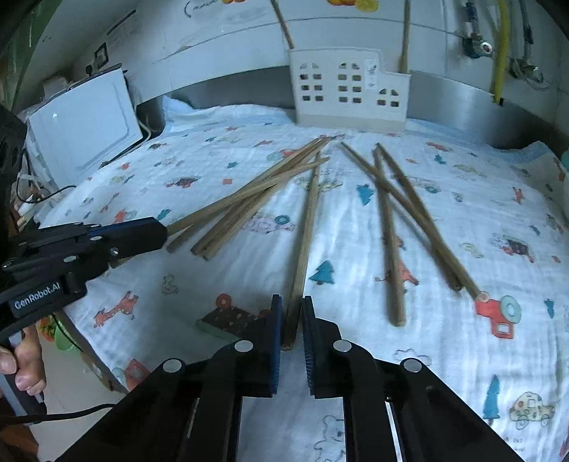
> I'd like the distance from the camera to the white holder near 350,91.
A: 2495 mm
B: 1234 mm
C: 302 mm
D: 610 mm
C: 302 mm
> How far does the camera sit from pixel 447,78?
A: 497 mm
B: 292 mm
B: 292 mm
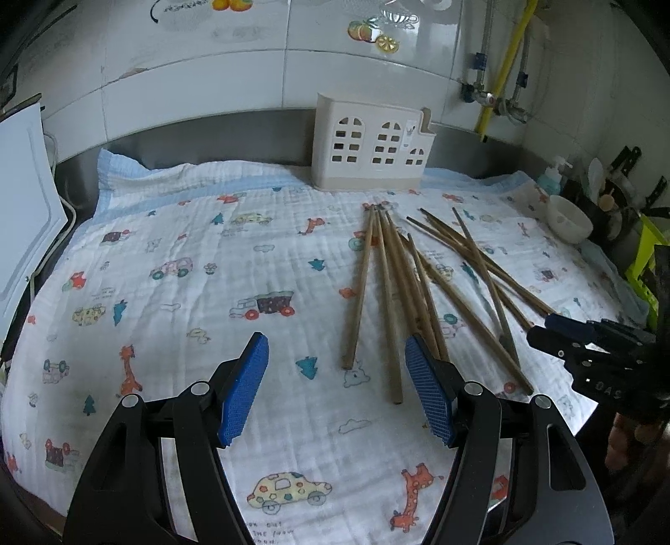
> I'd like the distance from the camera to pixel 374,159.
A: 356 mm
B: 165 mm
A: 356 mm
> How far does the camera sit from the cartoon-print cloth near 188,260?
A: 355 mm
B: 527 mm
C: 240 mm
C: 240 mm
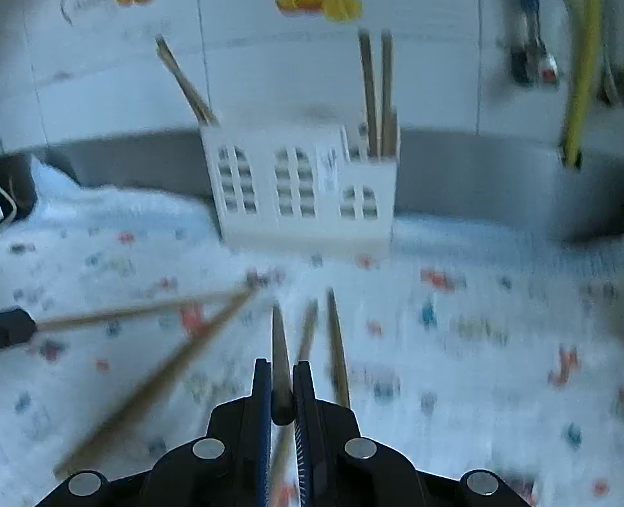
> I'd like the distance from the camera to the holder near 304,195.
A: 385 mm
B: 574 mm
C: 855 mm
A: 385 mm
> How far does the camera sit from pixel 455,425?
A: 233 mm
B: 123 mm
A: 233 mm
